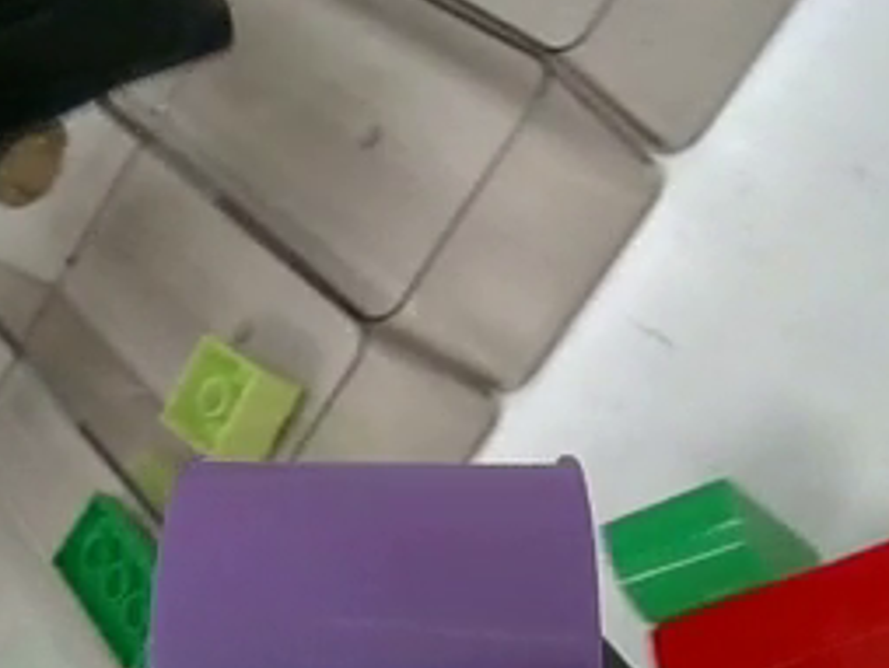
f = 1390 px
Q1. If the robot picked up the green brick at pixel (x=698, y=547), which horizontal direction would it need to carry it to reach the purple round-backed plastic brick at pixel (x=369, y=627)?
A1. left

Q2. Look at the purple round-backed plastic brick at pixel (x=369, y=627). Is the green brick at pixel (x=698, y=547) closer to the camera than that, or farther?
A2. farther

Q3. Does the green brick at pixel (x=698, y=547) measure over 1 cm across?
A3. yes

